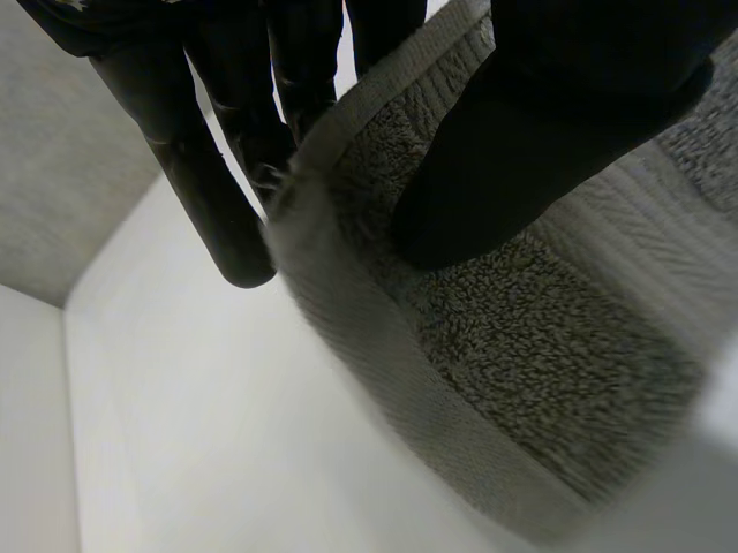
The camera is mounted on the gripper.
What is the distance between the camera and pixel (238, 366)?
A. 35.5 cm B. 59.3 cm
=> A
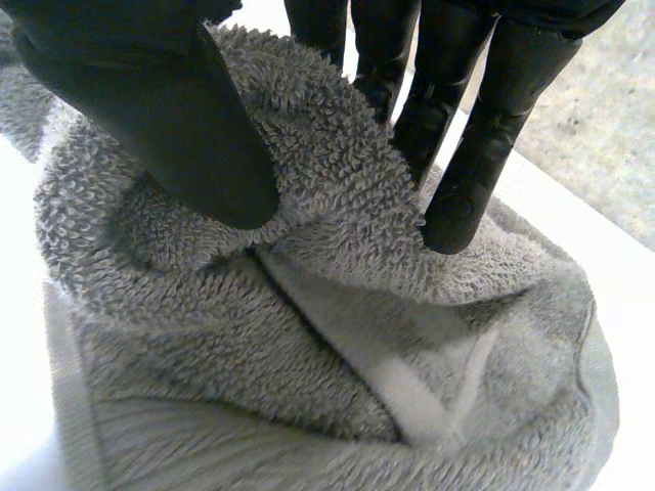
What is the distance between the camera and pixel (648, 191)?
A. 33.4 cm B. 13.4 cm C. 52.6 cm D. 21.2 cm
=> C
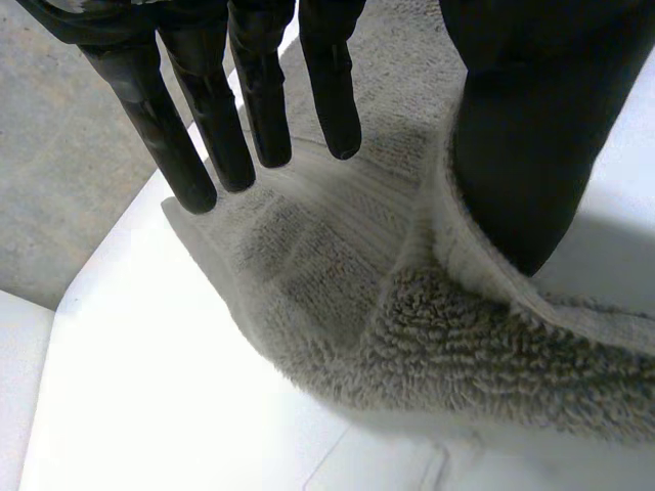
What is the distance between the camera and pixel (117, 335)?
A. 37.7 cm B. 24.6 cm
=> A
